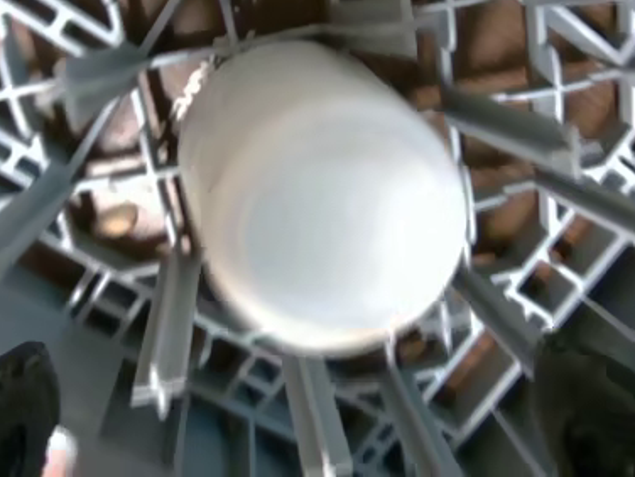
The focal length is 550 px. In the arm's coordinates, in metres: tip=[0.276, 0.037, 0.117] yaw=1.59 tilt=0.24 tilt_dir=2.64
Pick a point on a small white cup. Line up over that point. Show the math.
Small white cup: at (323, 198)
Where the gripper would land: (270, 313)
Error right in the picture ≈ 0.011 m
Error up in the picture ≈ 0.024 m
Picture right, in the arm's axes = (cos(yaw), sin(yaw)) = (cos(1.59), sin(1.59)) = (-0.019, 1.000)
Picture up, in the arm's axes = (-sin(yaw), cos(yaw)) = (-1.000, -0.019)
Move = error right × picture right + error up × picture up = 0.011 × (-0.019, 1.000) + 0.024 × (-1.000, -0.019) = (-0.024, 0.011) m
Goal = tip + move = (0.276, 0.037) + (-0.024, 0.011) = (0.252, 0.048) m
Distance to move = √((-0.024)² + 0.011²) = 0.026 m
Lined up to begin with (within 0.02 m)? 0.026 ≥ 0.02, so no
